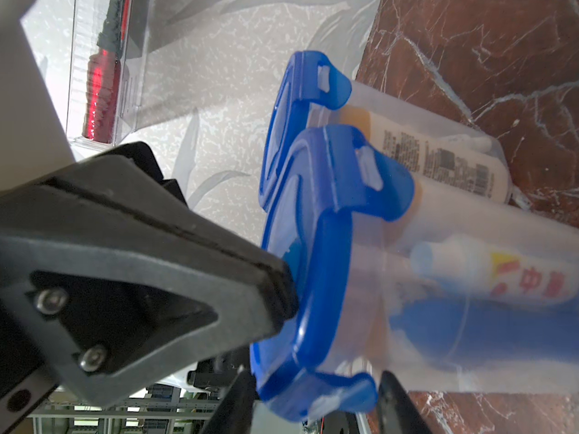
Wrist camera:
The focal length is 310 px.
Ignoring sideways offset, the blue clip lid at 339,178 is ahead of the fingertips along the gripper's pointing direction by 16 mm.
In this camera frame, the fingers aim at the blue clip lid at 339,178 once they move up.
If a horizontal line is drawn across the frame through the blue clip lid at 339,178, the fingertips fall below it.
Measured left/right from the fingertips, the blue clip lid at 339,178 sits 7 mm to the right.
